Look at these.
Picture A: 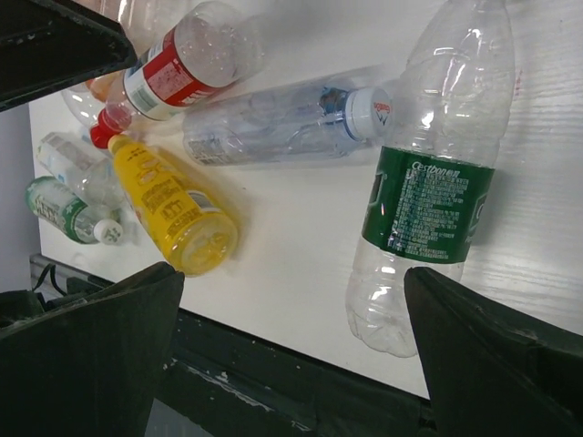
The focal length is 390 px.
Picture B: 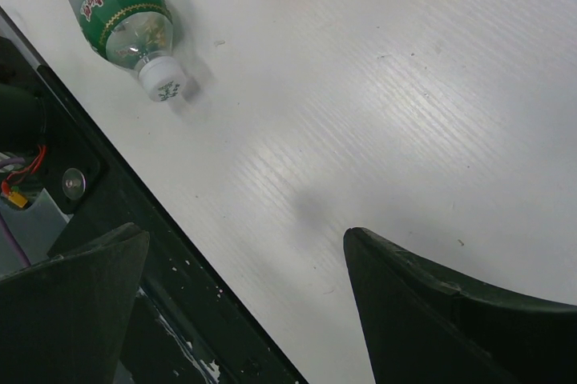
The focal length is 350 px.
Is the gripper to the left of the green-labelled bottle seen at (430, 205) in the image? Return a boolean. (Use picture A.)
True
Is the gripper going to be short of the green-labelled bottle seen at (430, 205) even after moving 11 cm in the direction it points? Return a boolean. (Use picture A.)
False
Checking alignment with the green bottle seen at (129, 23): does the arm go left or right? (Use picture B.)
left
